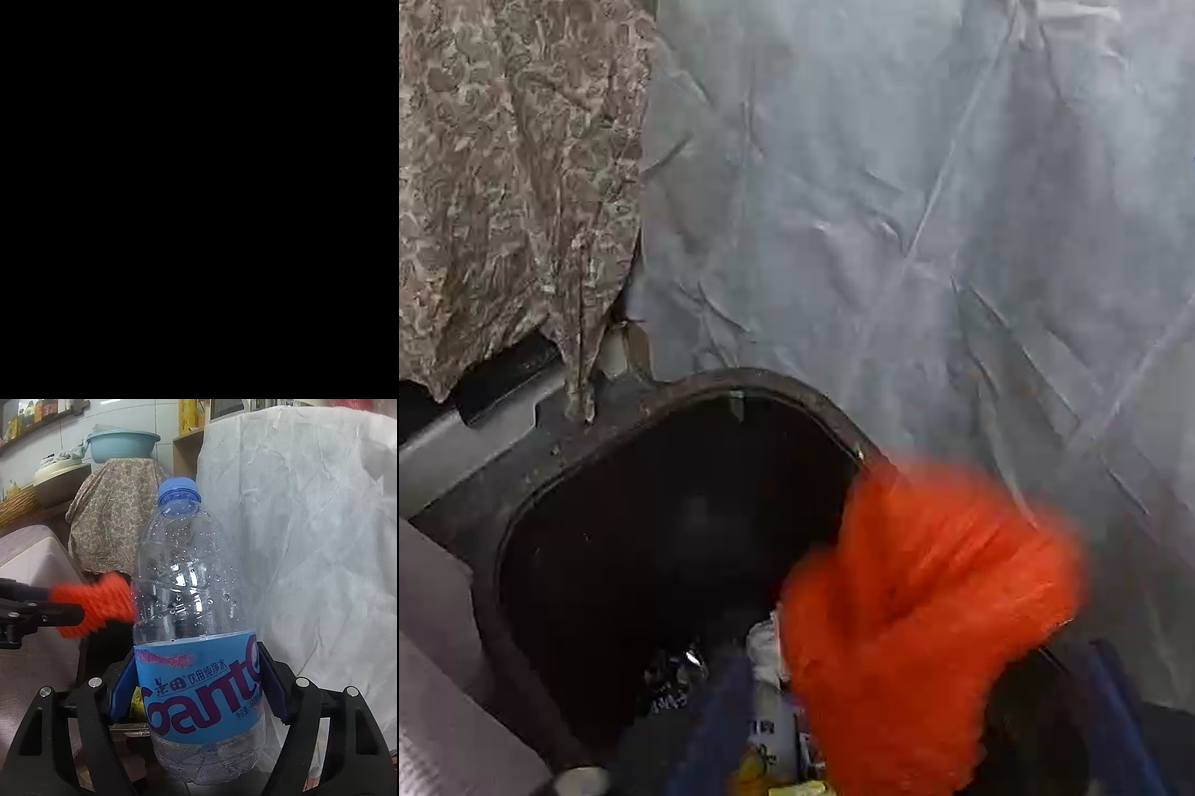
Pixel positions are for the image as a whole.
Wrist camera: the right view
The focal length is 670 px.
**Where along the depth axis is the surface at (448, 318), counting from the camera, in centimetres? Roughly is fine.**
Approximately 65 centimetres.

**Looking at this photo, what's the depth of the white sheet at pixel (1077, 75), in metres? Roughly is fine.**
Approximately 0.27 metres.

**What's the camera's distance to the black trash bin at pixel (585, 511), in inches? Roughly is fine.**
Approximately 14 inches.

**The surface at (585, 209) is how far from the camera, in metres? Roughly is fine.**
Approximately 0.75 metres.

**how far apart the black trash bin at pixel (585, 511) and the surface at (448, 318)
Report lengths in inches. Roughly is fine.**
Approximately 17 inches.

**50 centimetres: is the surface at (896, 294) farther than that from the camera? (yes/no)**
No.

